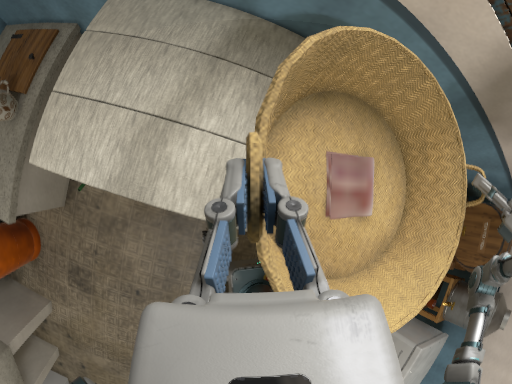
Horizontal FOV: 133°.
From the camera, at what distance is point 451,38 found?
0.302 metres

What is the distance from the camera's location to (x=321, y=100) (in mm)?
344

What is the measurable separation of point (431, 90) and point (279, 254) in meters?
0.392

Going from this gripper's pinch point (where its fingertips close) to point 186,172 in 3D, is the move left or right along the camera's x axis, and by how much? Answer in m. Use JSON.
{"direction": "left", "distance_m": 0.156}

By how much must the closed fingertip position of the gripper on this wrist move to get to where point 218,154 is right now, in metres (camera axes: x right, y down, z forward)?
(-0.085, -0.083, 0.361)

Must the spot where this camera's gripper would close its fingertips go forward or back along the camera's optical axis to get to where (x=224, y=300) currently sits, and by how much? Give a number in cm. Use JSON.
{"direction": "back", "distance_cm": 7.8}

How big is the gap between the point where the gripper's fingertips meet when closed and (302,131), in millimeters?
231

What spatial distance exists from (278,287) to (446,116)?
1.393 ft

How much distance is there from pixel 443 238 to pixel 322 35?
1.366 ft

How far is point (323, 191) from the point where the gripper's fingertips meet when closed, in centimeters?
23.9

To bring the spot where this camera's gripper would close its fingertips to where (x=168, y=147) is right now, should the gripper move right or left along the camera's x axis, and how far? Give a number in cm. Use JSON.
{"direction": "left", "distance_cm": 19.7}

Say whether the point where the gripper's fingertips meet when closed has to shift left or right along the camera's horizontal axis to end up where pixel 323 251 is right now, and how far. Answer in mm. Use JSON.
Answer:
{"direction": "right", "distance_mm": 115}

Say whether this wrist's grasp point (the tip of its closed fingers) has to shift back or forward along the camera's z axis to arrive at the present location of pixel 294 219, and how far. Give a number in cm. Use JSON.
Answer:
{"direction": "back", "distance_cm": 3.8}

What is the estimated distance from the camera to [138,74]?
0.430 m

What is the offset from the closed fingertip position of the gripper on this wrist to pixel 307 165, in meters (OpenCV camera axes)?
(0.082, -0.038, 0.202)

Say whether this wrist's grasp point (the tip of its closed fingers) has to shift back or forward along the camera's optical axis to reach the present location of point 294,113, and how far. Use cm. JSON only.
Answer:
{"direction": "forward", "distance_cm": 19.3}

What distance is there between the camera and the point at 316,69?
0.260m

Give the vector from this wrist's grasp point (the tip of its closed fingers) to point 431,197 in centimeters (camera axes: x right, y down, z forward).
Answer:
(37.1, 1.5, 22.4)

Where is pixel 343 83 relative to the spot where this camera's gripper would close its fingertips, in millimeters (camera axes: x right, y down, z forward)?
(153, -185, 194)

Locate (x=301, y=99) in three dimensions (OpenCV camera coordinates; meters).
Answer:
(0.074, -0.151, 0.333)
